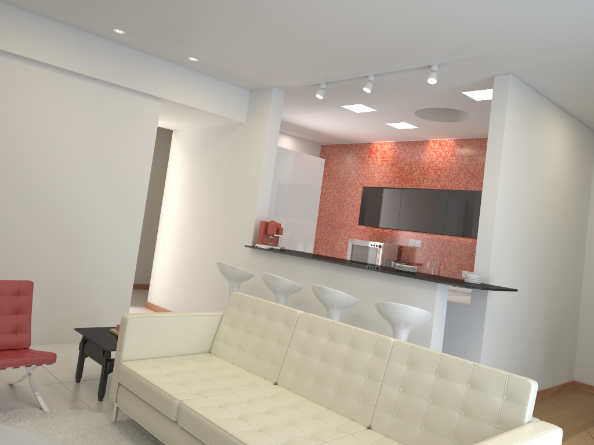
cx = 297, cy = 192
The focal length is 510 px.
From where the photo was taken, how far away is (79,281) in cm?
538

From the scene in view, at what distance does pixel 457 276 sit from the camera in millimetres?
7280

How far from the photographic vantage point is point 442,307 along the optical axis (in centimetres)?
442

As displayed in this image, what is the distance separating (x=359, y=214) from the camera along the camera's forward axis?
29.8 ft

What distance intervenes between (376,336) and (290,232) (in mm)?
3906

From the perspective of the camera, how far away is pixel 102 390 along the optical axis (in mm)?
3868

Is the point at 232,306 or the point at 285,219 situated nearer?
the point at 232,306

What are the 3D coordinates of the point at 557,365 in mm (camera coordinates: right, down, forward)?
(2984, 1995, 5890)

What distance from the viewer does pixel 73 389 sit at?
4.05 m

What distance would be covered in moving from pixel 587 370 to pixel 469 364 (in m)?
4.64

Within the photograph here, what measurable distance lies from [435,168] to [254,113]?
320 centimetres

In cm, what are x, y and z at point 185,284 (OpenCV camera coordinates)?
(-155, 128, 714)

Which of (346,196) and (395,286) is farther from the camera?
(346,196)

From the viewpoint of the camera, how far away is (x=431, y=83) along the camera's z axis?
4.83 m

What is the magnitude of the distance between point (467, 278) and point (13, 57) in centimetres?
470

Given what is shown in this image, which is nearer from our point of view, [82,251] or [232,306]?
[232,306]

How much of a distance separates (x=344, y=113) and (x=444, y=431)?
5258 millimetres

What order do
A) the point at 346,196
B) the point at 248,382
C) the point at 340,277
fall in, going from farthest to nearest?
the point at 346,196 > the point at 340,277 > the point at 248,382

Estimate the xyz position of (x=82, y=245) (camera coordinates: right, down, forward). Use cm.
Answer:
(-225, 56, 539)

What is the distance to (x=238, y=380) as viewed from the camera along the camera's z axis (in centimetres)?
338

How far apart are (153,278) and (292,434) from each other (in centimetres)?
561

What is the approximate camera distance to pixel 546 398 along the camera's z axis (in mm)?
5640

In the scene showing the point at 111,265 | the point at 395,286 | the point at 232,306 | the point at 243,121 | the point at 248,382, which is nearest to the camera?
the point at 248,382
